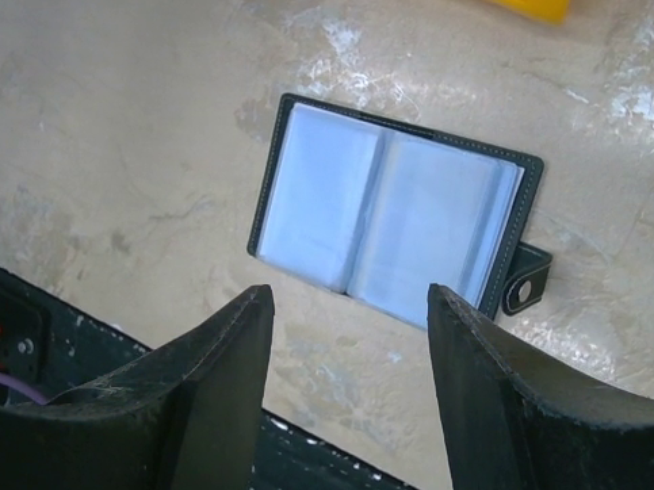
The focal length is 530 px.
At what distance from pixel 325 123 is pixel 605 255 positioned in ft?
0.525

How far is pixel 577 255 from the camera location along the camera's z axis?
244 millimetres

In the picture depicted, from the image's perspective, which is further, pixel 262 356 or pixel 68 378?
pixel 68 378

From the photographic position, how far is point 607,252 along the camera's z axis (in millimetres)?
237

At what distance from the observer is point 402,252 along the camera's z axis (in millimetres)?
281

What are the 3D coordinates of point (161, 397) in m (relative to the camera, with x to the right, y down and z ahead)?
(-0.022, 0.021, 0.074)

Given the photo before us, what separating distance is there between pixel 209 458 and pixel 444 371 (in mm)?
57

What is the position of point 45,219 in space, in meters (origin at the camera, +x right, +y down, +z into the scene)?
(-0.243, -0.022, 0.468)

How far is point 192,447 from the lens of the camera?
0.080 metres

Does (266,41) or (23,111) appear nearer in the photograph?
(266,41)

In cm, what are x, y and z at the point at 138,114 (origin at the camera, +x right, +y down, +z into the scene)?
(-13.7, -9.5, 39.2)

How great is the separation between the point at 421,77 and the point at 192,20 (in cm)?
17.2

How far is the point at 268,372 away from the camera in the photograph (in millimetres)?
353

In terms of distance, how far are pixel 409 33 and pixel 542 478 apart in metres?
0.257

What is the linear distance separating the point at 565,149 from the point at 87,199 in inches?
14.13

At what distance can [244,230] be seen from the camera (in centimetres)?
35.0

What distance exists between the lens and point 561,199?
24.5cm

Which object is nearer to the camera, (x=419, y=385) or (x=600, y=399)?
(x=600, y=399)

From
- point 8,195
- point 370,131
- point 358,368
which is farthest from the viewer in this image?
point 8,195

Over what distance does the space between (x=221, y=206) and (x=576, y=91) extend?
0.740 feet

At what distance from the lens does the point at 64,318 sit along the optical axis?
46.5 cm

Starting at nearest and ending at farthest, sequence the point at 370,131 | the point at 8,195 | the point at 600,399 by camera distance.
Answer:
the point at 600,399 < the point at 370,131 < the point at 8,195

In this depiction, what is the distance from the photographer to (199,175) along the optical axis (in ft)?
1.199
